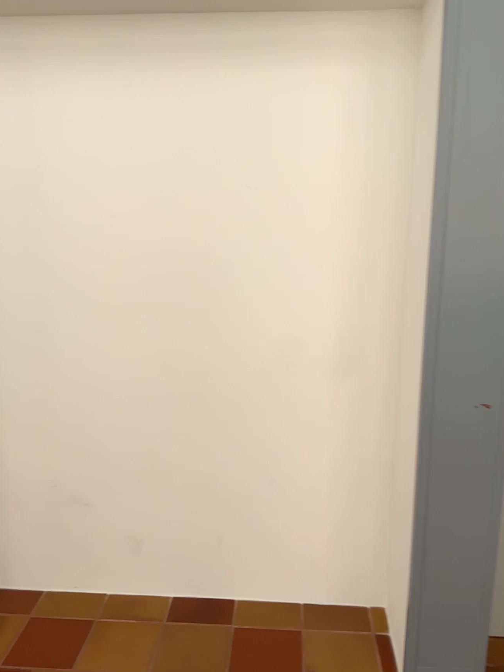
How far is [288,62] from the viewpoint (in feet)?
6.30

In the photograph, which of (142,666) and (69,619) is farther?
(69,619)

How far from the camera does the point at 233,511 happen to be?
2.28 m

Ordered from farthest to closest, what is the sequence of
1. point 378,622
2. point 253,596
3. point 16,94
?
point 253,596, point 378,622, point 16,94

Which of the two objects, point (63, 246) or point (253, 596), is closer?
point (63, 246)

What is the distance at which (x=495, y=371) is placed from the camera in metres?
1.70

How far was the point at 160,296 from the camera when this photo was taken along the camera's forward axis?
6.94 feet

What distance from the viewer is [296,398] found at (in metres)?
2.17

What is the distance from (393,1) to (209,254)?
0.94 m

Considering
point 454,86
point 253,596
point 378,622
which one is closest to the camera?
point 454,86

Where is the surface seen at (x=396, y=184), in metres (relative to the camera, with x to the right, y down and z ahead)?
(0.46, -0.48, 1.97)

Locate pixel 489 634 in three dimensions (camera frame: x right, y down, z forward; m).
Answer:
(0.89, 1.12, 2.32)

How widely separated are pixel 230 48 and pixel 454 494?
4.96 ft

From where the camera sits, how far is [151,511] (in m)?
2.30

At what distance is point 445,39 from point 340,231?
2.20 feet

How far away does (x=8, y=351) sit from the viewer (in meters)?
2.19

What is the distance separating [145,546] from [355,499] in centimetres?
81

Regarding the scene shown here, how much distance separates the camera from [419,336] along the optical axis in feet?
5.86

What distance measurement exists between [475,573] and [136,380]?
1254 millimetres

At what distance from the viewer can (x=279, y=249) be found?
206 cm

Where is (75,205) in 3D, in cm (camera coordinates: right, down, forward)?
(-59, -44, 206)

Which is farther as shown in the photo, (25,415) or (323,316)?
(25,415)

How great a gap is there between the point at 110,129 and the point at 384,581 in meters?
1.85
